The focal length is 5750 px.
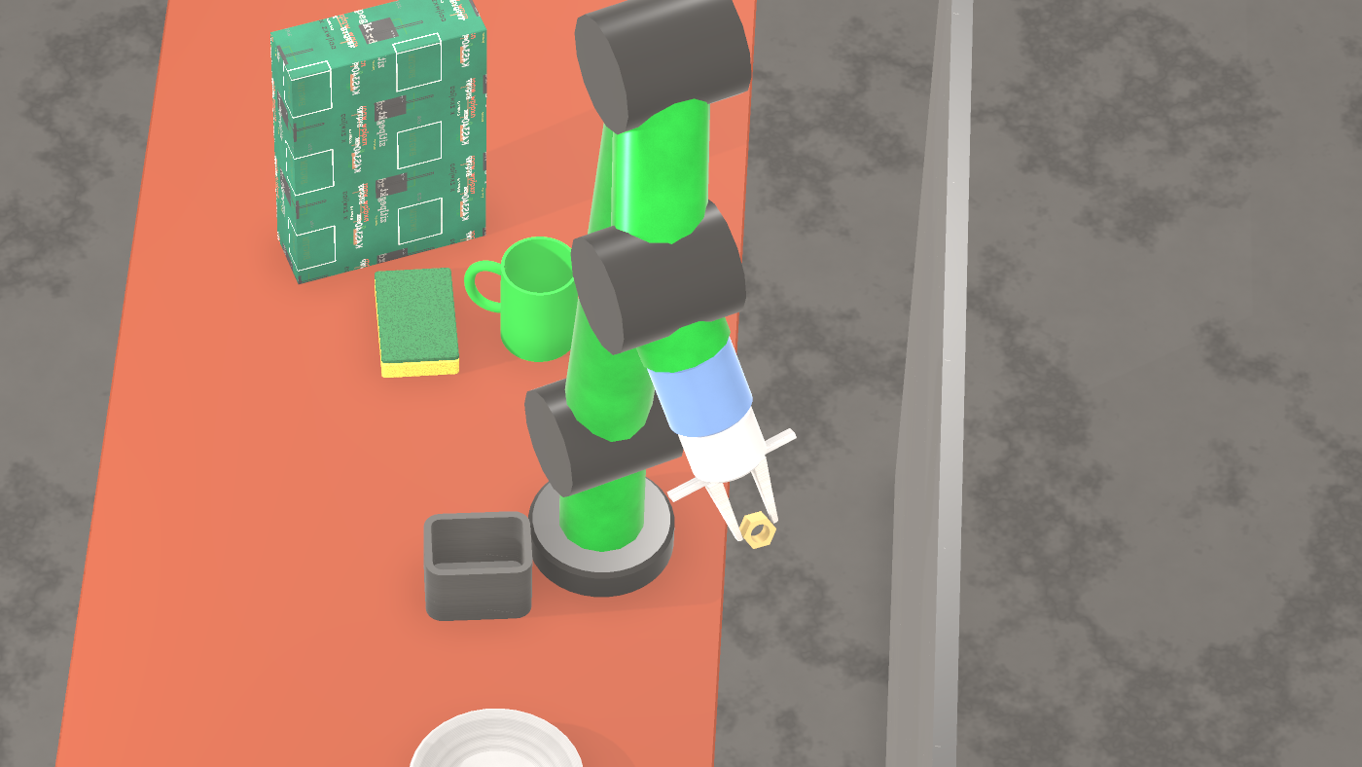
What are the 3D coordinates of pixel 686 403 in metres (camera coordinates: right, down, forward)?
(0.004, 0.016, 4.682)

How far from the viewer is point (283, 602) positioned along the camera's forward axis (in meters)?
5.171

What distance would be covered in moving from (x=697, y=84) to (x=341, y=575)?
0.798 metres

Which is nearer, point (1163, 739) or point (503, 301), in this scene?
point (503, 301)

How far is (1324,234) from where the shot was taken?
6.601 metres

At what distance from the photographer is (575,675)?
16.823 ft

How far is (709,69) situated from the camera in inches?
180.55

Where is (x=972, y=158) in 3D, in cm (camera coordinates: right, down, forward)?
(33.8, -26.1, 666.1)

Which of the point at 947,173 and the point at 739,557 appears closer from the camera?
the point at 947,173

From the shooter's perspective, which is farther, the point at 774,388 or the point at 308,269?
the point at 774,388

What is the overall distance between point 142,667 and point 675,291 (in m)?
0.769

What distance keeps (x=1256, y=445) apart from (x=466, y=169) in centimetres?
134.6

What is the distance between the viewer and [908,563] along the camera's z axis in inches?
225.86

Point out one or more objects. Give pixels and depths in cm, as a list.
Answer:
- mug [532, 298]: 529.4 cm
- nut [763, 536]: 479.6 cm

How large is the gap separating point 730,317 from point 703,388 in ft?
2.407

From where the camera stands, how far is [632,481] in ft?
16.783

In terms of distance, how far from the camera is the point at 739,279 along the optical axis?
15.192ft

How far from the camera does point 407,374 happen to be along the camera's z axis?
5.341m
